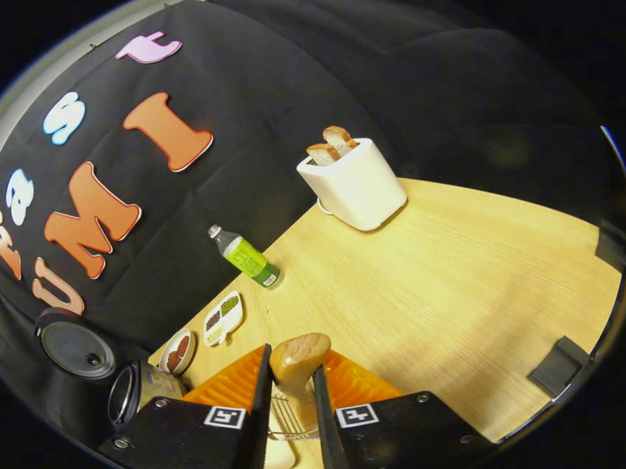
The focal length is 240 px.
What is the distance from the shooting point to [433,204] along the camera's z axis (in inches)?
15.18

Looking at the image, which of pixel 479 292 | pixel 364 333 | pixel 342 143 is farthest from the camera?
pixel 342 143

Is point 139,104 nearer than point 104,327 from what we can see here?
Yes

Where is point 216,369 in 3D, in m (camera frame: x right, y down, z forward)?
(-0.209, 0.344, 0.400)

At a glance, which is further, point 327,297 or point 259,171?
point 259,171

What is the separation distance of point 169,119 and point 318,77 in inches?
20.17

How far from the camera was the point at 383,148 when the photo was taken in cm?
79.2

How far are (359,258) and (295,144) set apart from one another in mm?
483

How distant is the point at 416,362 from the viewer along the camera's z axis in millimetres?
204

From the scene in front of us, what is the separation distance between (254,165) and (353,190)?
410 mm

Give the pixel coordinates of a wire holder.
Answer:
(286, 419)

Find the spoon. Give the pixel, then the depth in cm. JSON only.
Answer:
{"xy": [297, 362], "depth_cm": 10.4}

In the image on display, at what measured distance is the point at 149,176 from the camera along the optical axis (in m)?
0.549

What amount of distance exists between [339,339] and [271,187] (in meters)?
0.561

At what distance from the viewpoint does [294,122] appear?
25.92 inches

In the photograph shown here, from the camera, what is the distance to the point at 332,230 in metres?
0.557

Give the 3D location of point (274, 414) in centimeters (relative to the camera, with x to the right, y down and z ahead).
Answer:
(-4.7, 29.6, 23.2)

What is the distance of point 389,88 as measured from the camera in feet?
1.771

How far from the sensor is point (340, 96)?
0.667 meters
